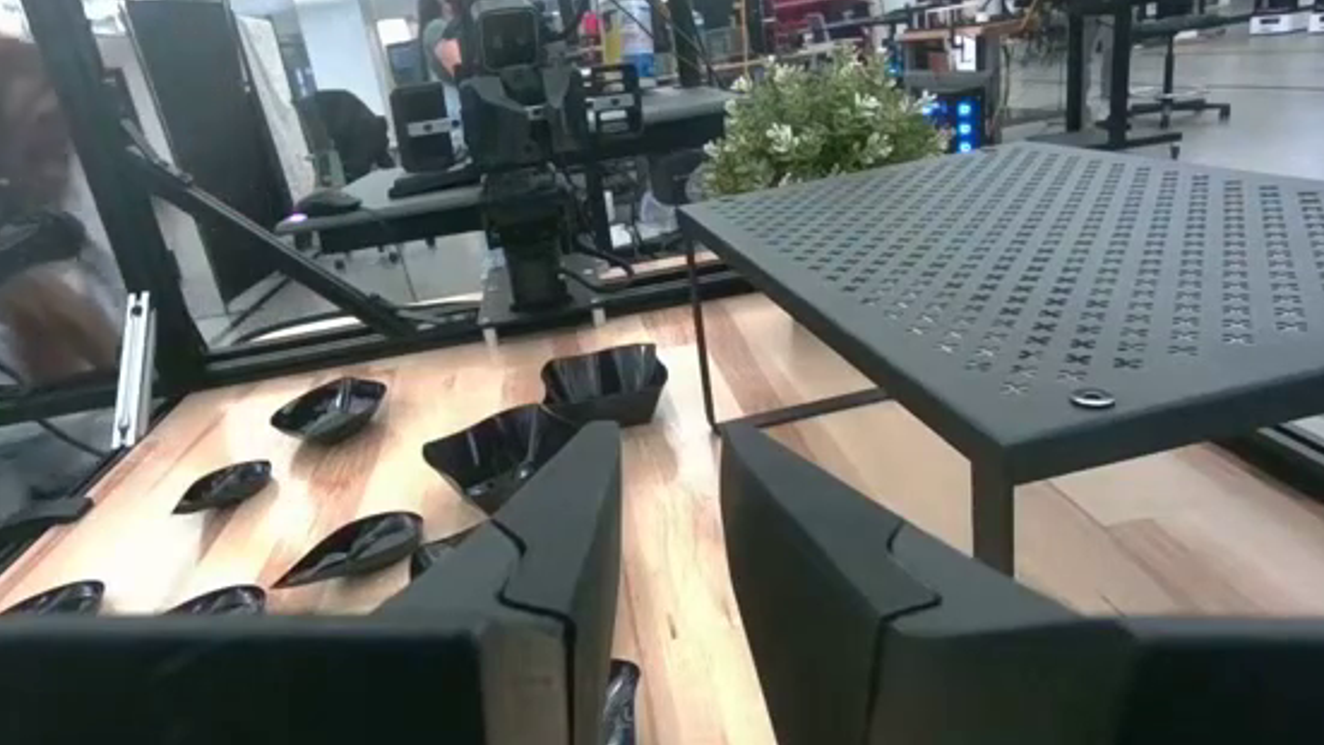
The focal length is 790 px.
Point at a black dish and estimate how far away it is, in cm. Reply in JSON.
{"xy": [332, 412], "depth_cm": 61.7}
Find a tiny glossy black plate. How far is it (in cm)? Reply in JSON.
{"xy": [373, 541], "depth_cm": 44.1}
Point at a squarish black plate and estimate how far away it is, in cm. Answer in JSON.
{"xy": [229, 484], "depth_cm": 54.4}
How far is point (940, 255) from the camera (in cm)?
30.7
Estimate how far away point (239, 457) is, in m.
0.606
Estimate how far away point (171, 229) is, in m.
0.788
